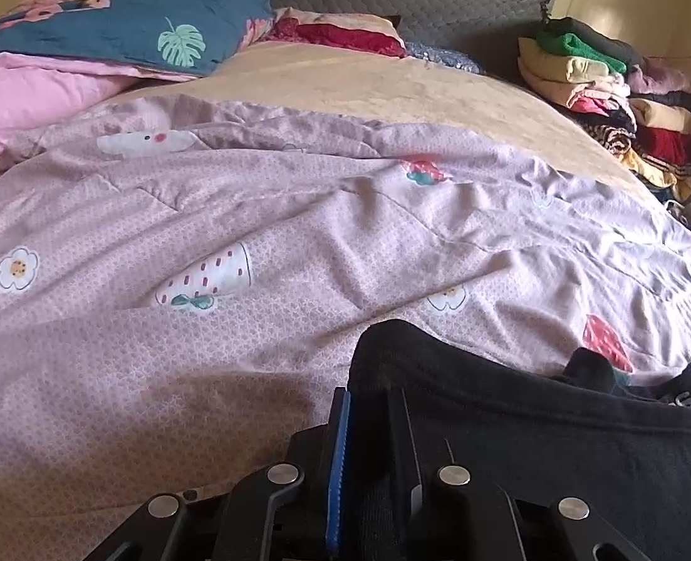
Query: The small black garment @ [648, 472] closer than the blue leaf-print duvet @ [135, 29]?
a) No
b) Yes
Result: b)
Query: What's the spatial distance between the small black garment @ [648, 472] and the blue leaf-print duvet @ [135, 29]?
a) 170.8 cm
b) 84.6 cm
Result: b)
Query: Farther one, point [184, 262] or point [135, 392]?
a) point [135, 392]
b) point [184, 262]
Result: b)
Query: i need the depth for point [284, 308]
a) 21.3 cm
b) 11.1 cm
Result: a)
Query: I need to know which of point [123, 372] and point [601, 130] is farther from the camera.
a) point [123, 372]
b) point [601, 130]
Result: b)
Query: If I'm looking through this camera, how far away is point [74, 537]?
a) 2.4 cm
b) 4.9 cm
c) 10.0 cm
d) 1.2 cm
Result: c)
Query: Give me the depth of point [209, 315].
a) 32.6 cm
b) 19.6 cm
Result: b)
